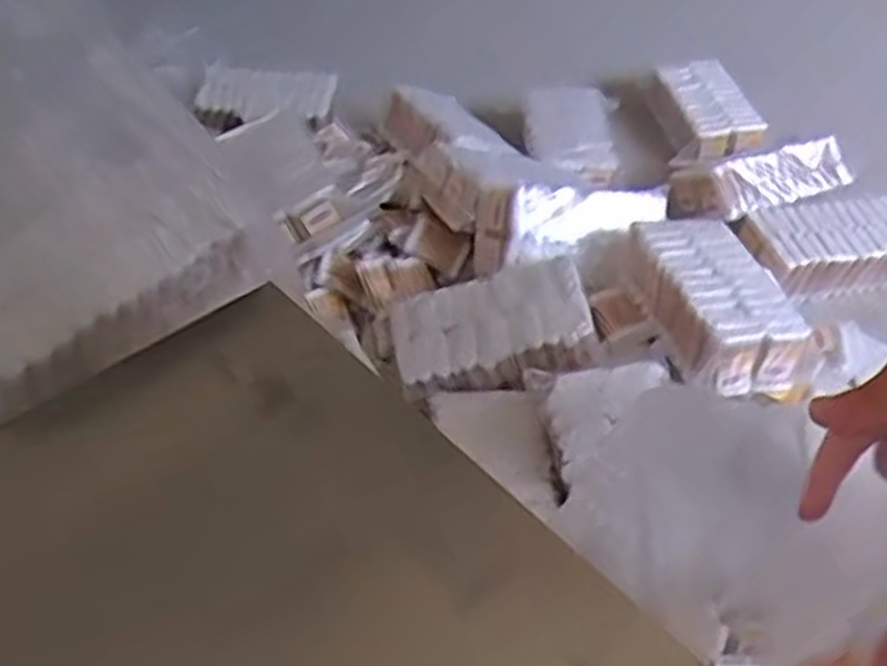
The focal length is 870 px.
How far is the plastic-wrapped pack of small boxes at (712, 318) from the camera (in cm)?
92.6
